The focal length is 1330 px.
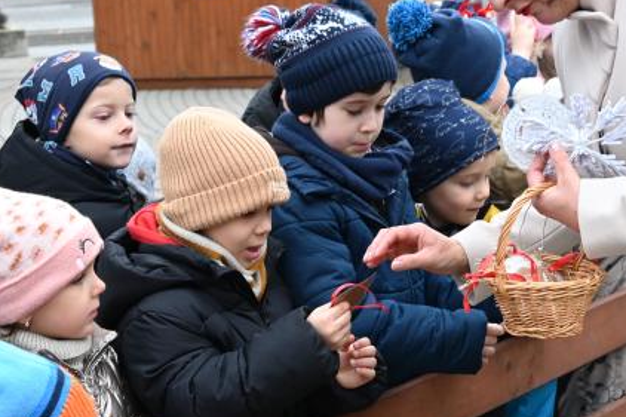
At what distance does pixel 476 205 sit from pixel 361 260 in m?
0.79

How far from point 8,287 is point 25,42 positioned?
22.1 meters

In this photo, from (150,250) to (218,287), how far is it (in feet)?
0.57

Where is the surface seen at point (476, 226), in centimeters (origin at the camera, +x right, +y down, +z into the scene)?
(37, 4, 299)

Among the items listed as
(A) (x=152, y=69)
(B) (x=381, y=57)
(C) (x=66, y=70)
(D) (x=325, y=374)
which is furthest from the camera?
(A) (x=152, y=69)

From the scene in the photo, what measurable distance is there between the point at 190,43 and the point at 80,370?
13.4 m

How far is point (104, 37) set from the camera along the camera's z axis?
16.4 metres

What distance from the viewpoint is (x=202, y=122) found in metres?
3.13

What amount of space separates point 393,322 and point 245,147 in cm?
53

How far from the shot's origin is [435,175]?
3.94 meters

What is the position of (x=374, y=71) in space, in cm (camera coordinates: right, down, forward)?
(16, -36, 347)

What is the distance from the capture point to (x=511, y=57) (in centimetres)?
622

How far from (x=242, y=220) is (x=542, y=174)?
0.77m

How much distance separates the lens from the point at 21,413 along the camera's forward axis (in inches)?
92.0

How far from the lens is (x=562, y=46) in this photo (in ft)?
8.84

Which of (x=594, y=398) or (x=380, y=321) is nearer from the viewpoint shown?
(x=380, y=321)

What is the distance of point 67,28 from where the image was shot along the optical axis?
30763 mm

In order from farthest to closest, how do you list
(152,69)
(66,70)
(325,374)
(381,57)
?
1. (152,69)
2. (66,70)
3. (381,57)
4. (325,374)

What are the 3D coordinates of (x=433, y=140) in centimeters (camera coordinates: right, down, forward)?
(36, -20, 392)

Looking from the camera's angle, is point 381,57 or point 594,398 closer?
point 381,57

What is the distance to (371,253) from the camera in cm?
283

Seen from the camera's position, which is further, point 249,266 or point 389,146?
point 389,146

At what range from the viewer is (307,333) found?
2.80 metres
